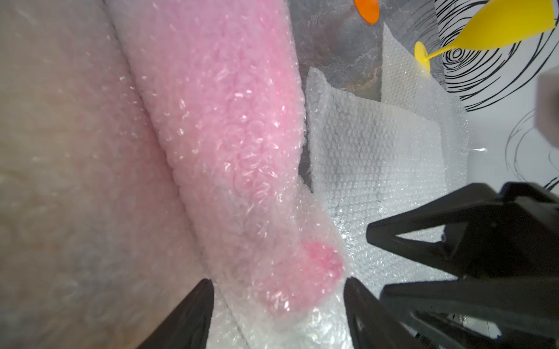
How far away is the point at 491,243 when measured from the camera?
12.8 cm

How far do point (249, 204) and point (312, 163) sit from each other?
120mm

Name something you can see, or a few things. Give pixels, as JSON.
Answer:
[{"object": "wrapped pink glass", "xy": [230, 136]}]

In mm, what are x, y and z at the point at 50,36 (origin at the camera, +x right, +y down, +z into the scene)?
(-125, -72, 107)

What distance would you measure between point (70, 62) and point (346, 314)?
194 millimetres

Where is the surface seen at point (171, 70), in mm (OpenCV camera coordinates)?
(-50, -46, 91)

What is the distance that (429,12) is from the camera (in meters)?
0.456

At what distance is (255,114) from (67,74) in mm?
110

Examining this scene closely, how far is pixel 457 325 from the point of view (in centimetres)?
10.1

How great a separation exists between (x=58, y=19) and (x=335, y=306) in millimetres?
223

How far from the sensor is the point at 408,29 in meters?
0.377

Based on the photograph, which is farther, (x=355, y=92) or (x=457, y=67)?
(x=457, y=67)

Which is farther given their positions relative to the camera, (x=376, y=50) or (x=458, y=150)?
(x=458, y=150)

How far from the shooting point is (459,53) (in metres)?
0.518

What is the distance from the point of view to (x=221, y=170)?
0.100 meters

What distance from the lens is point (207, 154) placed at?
0.098 metres

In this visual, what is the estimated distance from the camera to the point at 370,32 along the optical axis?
0.300 meters

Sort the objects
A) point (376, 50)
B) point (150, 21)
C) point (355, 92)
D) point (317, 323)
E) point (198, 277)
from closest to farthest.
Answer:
point (150, 21), point (317, 323), point (198, 277), point (355, 92), point (376, 50)
